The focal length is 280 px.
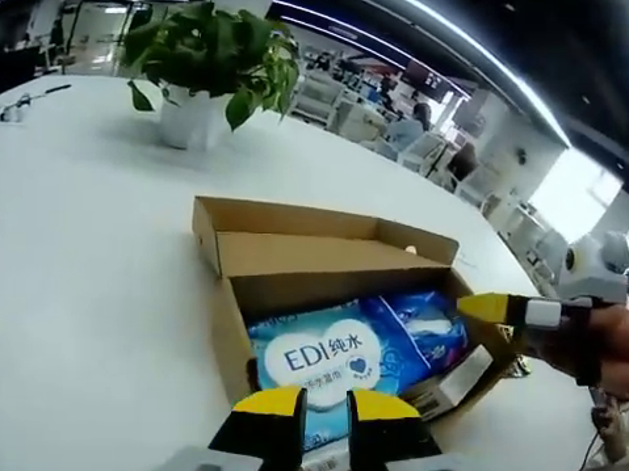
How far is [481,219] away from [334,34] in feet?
19.059

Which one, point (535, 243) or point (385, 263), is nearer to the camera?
point (385, 263)

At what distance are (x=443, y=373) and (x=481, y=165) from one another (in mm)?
3032

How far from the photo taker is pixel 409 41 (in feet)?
15.105

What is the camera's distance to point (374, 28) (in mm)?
4581

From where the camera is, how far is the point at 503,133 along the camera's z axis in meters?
4.628

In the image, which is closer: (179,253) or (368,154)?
(179,253)

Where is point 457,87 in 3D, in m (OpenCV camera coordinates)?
(3.092, -3.387, 4.917)

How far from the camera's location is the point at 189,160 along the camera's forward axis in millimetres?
459

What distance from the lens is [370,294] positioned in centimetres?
27.6

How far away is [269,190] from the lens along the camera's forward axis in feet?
1.572

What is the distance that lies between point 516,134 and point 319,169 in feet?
19.331

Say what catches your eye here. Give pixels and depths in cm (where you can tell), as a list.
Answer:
- potted green plant (210, 63): 34.5 cm
- table (53, 260)
- open cardboard shoe box (328, 259)

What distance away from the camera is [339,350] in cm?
22.3

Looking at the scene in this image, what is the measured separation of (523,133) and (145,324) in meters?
6.323

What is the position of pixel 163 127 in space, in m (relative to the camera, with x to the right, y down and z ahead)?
(-0.297, -0.217, 0.458)

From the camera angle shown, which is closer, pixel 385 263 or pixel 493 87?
pixel 385 263

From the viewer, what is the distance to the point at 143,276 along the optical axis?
24.6cm
